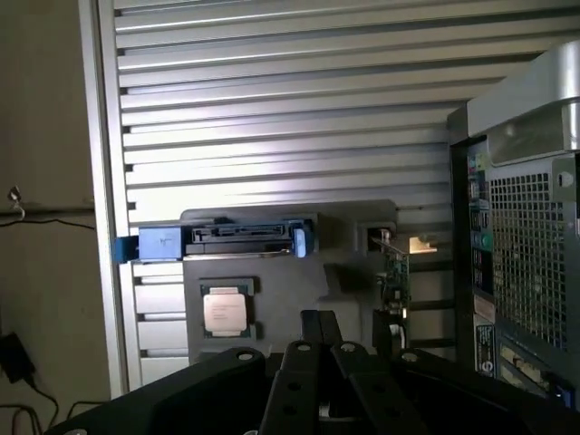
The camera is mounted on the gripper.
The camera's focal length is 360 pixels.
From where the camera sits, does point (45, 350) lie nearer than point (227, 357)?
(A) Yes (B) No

B

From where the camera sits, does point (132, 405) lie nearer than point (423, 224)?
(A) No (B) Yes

B

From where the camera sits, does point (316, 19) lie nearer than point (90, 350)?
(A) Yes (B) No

A

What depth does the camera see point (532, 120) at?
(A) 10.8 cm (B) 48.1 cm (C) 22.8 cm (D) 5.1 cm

C

